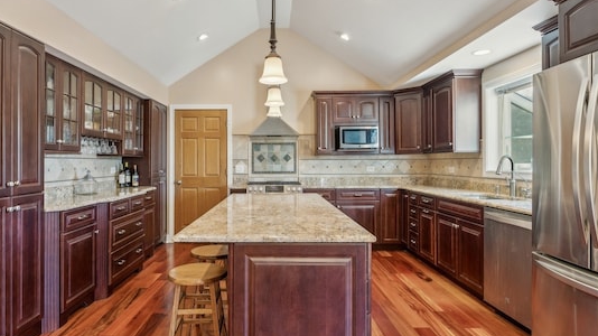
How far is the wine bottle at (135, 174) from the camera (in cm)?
459.0
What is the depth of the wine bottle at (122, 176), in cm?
441.4
